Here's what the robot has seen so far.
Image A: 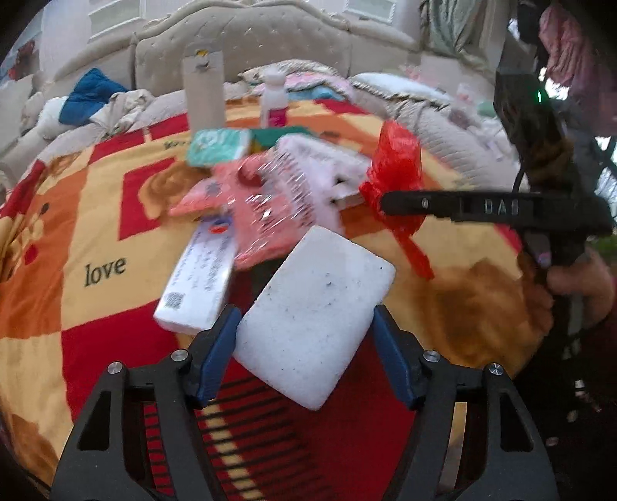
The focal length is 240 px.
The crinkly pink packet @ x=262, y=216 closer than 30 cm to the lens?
yes

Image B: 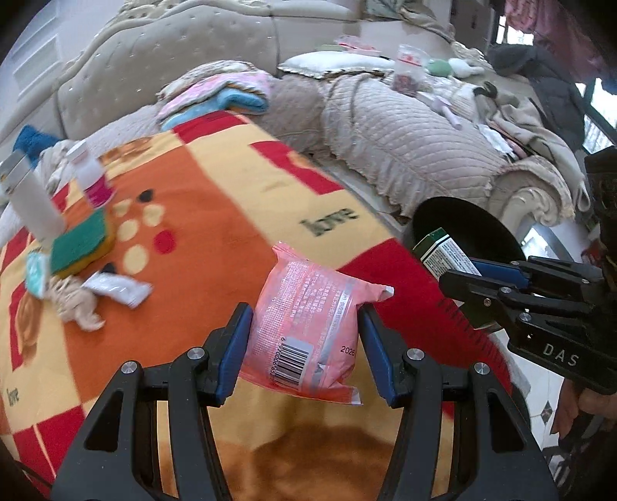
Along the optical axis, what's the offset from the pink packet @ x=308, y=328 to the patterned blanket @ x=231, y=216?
approx. 13.0 cm

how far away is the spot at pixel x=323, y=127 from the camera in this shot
approx. 105.6 cm

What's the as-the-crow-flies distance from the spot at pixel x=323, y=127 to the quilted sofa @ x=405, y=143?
approx. 47.8 cm

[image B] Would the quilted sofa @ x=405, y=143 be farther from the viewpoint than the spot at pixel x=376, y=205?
no

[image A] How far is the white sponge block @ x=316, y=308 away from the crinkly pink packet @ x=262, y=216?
approx. 8.1 cm

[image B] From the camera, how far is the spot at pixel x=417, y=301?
approx. 18.2 cm

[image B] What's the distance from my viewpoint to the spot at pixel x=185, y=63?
approx. 90.4 cm

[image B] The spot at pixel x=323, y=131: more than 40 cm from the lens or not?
yes

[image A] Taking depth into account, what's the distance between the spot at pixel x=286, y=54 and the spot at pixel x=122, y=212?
approx. 150.8 cm

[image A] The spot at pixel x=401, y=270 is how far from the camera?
approx. 20.5 cm

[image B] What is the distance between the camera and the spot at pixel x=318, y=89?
approx. 101.5 cm

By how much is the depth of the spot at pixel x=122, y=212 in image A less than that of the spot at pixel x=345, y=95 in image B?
69.5 cm

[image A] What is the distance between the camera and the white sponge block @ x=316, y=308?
approx. 11.2 cm

